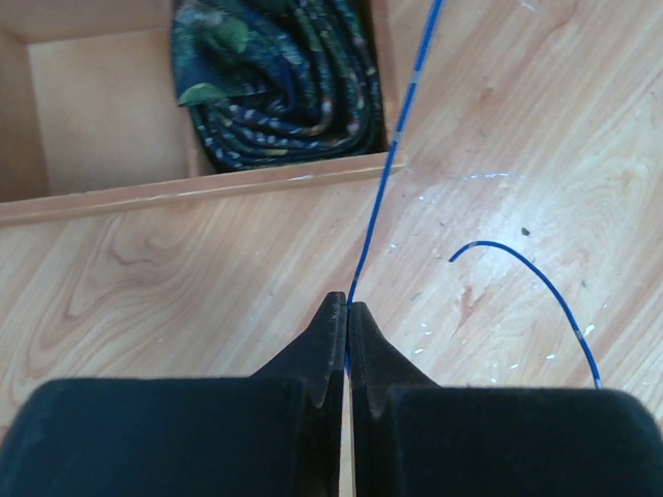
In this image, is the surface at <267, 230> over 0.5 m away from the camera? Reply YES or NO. NO
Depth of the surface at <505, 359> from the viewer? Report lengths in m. Somewhere near 0.24 m.
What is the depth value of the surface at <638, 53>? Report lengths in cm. 23 cm from the camera.
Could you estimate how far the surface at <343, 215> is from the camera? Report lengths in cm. The camera is 24 cm from the surface at <343, 215>.
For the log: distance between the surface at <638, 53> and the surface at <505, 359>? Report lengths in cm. Roughly 18 cm.
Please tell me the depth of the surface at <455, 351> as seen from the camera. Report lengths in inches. The surface at <455, 351> sits about 10 in away.
